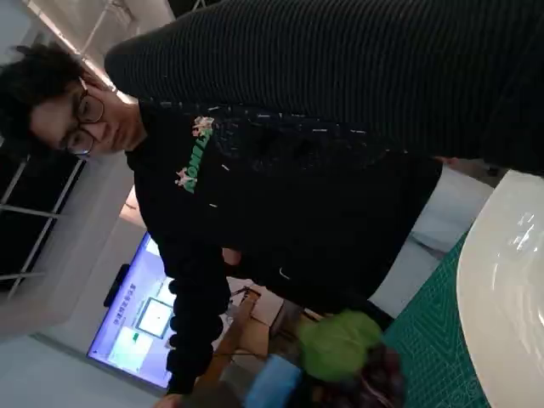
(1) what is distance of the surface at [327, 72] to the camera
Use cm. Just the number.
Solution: 6.3
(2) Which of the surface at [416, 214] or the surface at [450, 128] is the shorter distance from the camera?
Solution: surface at [450, 128]
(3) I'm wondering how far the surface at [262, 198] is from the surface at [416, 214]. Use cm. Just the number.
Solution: 30.1
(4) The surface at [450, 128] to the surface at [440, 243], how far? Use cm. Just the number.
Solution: 70.8
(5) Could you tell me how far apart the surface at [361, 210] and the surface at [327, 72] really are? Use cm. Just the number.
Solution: 58.6
